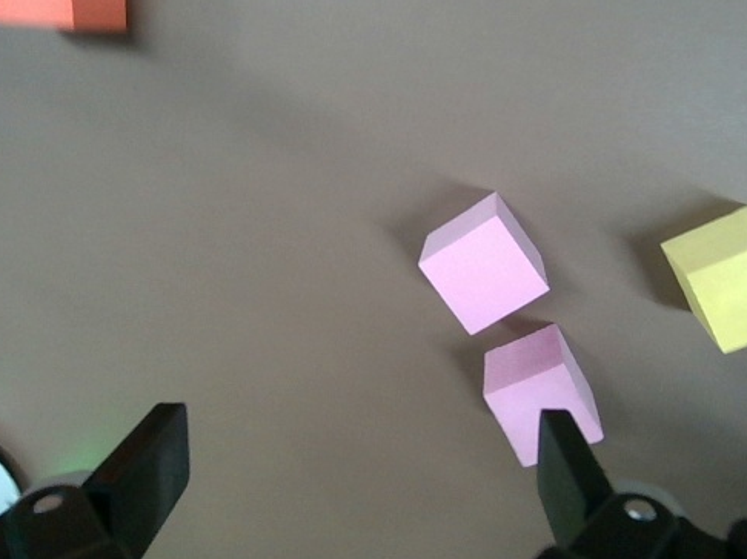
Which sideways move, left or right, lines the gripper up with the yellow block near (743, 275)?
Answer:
right
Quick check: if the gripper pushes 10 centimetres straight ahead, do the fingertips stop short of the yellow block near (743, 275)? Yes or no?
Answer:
Yes
